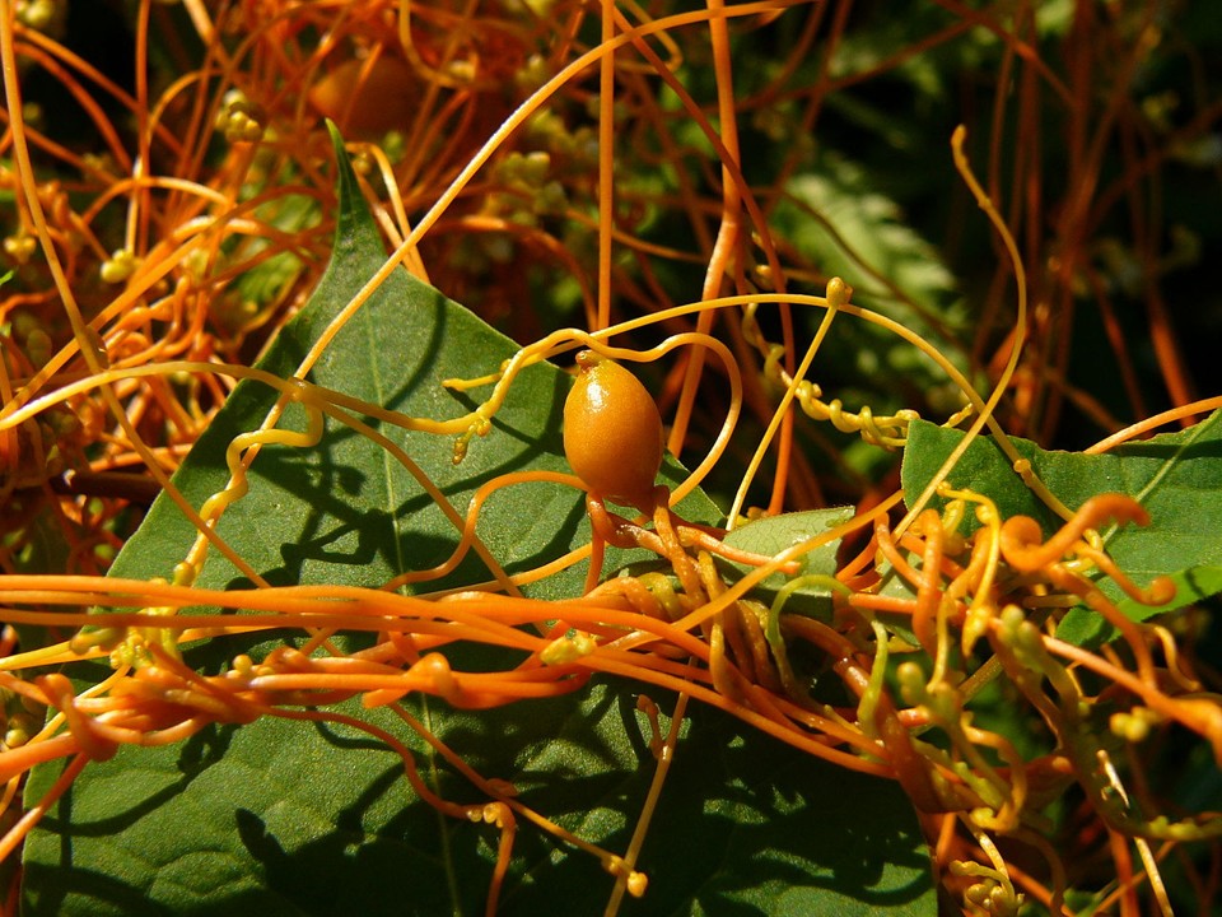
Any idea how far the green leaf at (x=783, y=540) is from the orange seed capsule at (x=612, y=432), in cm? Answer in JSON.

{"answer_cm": 1.3}

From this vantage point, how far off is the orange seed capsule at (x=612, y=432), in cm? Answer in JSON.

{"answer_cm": 11.3}

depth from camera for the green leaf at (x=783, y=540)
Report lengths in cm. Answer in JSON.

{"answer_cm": 11.4}

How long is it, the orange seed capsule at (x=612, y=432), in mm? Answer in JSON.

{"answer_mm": 10}

